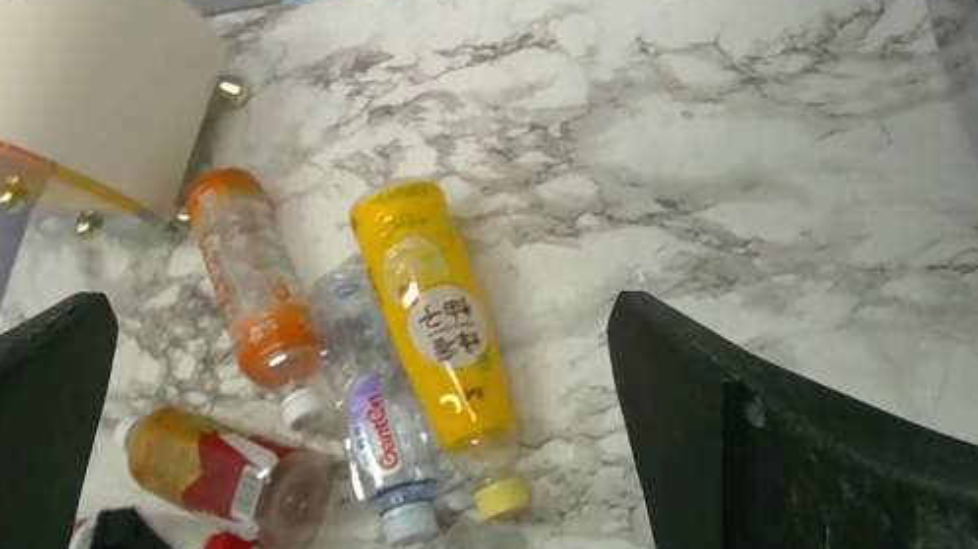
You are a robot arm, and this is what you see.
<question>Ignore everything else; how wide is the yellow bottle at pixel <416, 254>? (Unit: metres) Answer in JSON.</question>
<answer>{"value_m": 0.059}</answer>
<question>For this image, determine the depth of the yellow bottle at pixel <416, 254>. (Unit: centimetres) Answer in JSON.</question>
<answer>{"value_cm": 54.0}</answer>
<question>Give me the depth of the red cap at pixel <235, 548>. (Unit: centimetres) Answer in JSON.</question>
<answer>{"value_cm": 57.1}</answer>
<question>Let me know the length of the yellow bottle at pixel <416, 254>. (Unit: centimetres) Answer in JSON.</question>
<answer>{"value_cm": 21.4}</answer>
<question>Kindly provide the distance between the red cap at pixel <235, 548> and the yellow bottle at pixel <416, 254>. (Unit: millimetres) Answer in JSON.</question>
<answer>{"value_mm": 235}</answer>
